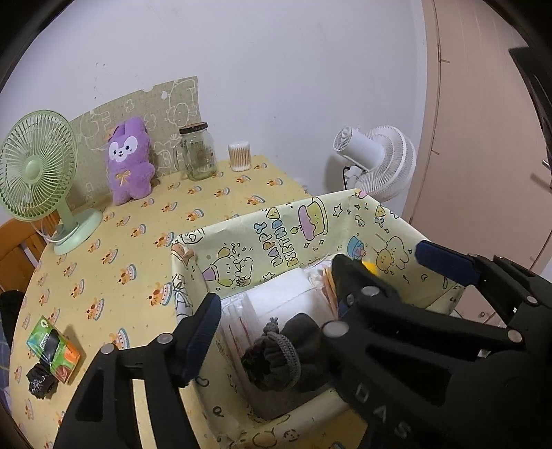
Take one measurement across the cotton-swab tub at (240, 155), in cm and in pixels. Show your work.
True span ≈ 5.6 cm
Edges: (229, 158), (251, 155)
Span in pixels = √((251 − 229)² + (158 − 155)²) = 22 px
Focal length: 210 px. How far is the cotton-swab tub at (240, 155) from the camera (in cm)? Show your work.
Depth = focal length × true span / span in pixels = 210 × 5.6 / 22 = 53.5 cm
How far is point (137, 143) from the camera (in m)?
0.398
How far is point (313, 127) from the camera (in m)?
0.657
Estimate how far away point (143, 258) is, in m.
0.283
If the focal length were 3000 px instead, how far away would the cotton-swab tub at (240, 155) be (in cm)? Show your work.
Depth = focal length × true span / span in pixels = 3000 × 5.6 / 22 = 763.6 cm
